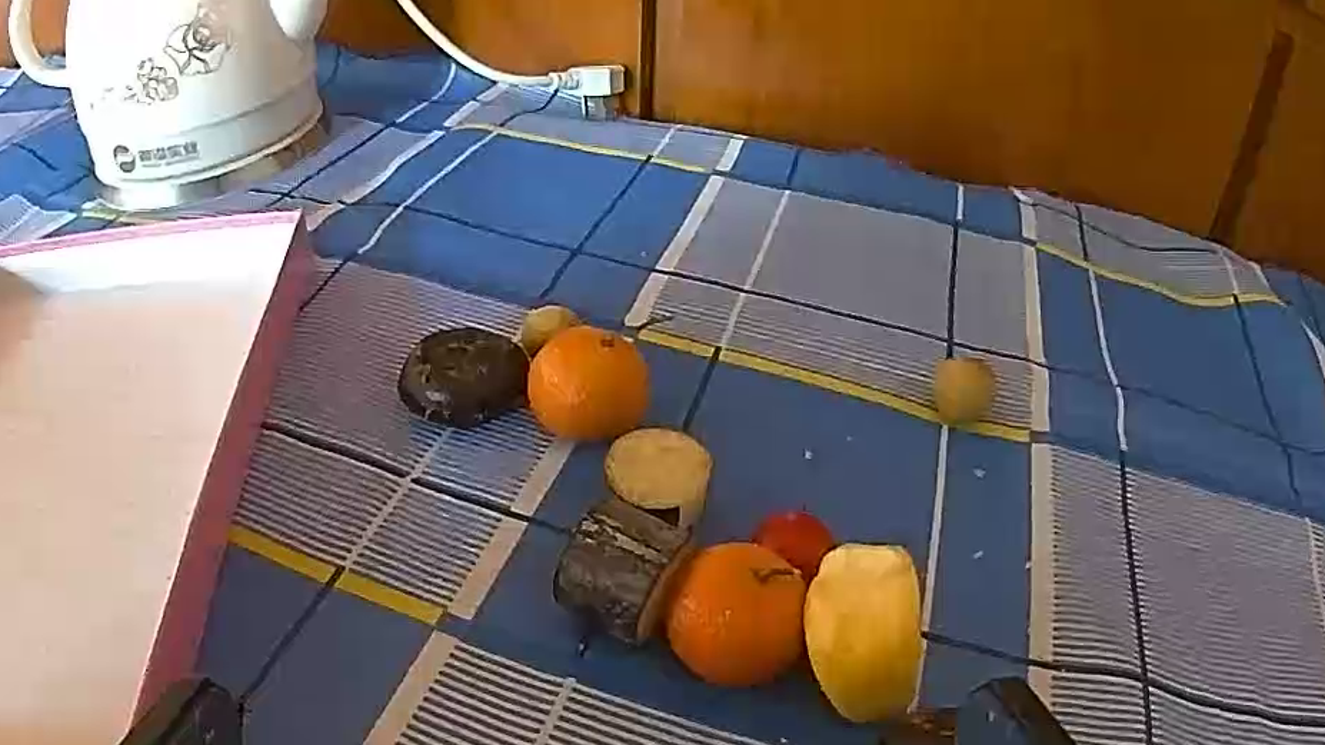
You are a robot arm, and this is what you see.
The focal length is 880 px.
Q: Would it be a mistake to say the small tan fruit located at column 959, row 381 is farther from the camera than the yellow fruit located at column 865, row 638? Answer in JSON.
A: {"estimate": "no"}
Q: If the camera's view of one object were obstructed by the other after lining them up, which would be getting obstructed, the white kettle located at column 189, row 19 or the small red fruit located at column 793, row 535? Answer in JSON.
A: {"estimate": "the white kettle"}
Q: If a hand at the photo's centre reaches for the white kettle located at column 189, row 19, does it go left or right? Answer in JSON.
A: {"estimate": "left"}
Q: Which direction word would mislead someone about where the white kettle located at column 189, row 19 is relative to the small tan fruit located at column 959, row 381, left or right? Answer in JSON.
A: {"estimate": "right"}
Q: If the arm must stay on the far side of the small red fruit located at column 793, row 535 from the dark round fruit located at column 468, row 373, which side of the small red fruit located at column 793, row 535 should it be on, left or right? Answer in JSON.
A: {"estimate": "right"}
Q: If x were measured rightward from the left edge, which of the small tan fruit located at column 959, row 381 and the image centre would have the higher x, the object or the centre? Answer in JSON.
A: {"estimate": "the object"}
